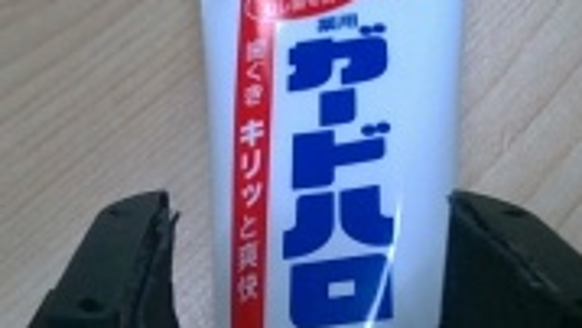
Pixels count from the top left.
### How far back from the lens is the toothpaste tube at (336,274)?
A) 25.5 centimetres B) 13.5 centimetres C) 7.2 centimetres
B

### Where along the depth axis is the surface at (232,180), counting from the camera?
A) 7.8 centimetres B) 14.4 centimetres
B

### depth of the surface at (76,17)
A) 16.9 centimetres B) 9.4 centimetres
A

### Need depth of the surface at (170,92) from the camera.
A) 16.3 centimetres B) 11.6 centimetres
A

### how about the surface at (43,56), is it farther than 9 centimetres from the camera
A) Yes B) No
A

